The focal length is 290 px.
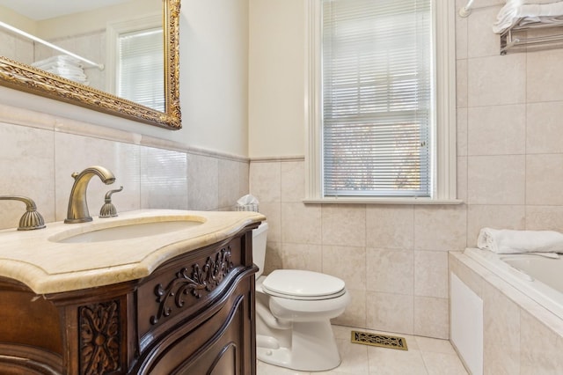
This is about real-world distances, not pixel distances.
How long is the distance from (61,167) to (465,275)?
6.01 feet

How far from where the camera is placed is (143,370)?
423 millimetres

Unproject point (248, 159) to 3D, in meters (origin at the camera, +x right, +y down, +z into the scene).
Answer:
(-0.24, -0.20, 2.11)

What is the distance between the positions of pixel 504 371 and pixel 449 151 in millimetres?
1140

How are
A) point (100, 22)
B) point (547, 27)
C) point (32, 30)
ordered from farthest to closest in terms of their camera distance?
1. point (547, 27)
2. point (100, 22)
3. point (32, 30)

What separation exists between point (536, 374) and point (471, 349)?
54cm

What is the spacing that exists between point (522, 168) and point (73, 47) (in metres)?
2.22

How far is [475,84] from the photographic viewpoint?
1737 mm

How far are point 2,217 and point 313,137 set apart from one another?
1613mm

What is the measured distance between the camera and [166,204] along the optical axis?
4.21 ft

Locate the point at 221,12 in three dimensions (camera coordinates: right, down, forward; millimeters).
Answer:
(-371, -1075, 1769)

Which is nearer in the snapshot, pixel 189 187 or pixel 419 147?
pixel 189 187

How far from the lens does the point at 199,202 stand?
152 centimetres

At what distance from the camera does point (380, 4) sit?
6.20 feet

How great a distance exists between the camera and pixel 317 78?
197cm

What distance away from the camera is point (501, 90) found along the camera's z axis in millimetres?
1699

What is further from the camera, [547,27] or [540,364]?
[547,27]

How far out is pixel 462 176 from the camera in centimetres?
176

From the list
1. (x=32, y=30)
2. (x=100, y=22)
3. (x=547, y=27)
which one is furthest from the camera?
(x=547, y=27)

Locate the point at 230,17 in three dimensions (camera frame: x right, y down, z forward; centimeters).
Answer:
(-34, -111, 187)

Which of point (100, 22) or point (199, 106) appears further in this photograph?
point (199, 106)

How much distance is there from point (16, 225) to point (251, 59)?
5.95 feet

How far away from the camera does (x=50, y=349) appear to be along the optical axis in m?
0.39
